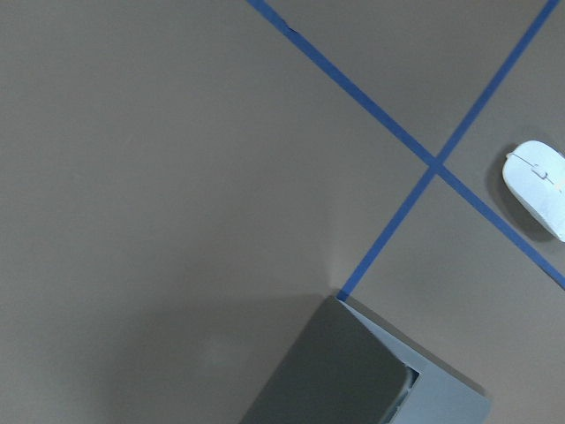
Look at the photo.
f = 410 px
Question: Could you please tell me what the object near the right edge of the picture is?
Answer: It is a white computer mouse.

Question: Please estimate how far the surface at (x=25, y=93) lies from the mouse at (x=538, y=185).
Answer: About 44.1 centimeters

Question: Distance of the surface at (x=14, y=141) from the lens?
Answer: About 29.9 centimeters

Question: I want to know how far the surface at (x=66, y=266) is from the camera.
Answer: About 31.4 centimeters

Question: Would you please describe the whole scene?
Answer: The photo looks down on a plain grey surface marked with blue lines that cross each other. A white computer mouse lies near the right edge. A box-like object with a dark grey face and lighter sides is partly in view at the bottom.

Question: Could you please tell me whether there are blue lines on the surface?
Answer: Yes, there are blue lines on the surface.

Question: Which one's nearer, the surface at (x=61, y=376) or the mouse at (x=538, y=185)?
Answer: The surface at (x=61, y=376)

